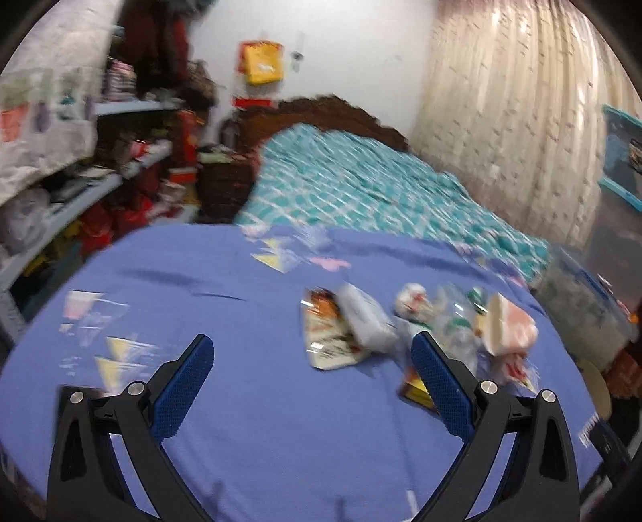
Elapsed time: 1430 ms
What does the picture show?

It shows two black gripper jaws with blue pads in front of a cloth-covered table holding assorted items in a cluttered bedroom.

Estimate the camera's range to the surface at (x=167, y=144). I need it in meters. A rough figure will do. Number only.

1.45

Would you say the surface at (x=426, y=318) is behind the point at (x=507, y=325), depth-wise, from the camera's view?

Yes.

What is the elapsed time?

1430 ms

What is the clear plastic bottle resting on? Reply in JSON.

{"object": "clear plastic bottle", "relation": "on", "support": "table with blue cloth"}

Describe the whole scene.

A table covered with a blue cloth stands in a bedroom, with a small cluster of packets, a clear bottle and other items on it. Behind it is a bed with a teal and white patterned cover and a carved wooden headboard, beside a patterned curtain. Cluttered shelves line the left side, and clear plastic bins are stacked on the right.

